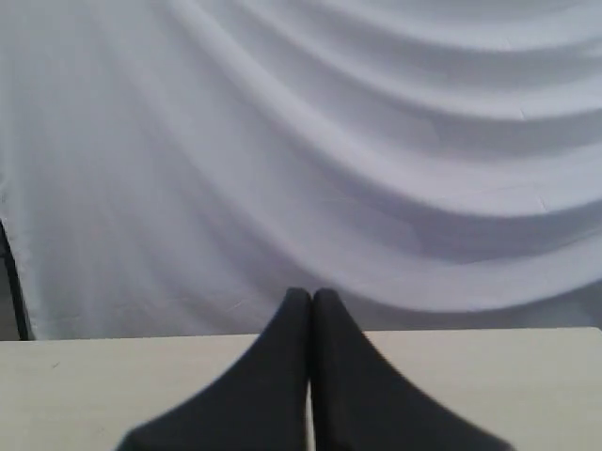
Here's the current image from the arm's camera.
Pixel (x=572, y=411) — depth in m? Use a full sentence. The estimated depth of pixel (x=572, y=411) from the camera is 0.541 m.
how far away is pixel (x=568, y=367) from the camera in this shot
Report lengths in m. Use a full sentence. The range from the camera to pixel (x=568, y=367) is 0.624 m.
Looking at this photo, what's the depth of pixel (x=213, y=403) in m? Use a full sentence. The distance between the lens and pixel (x=213, y=403) is 0.067 m.
How far apart, point to point, are pixel (x=213, y=403) and pixel (x=568, y=367) in m? Use a full sentence. The 3D distance between pixel (x=213, y=403) and pixel (x=568, y=367) comes to 0.695 m.
Kindly provide the distance between pixel (x=298, y=414) and pixel (x=572, y=411). Report lengths in m. Use a full sentence. Measured in 3D, the distance from pixel (x=298, y=414) to pixel (x=572, y=411) is 0.606 m.
Compared with pixel (x=15, y=367), is pixel (x=298, y=414) farther from the camera? Answer yes or no. no
camera to pixel (x=107, y=386) distance pls
Report lengths in m. Use a full sentence. The estimated depth of pixel (x=107, y=386) from the camera is 0.616 m.
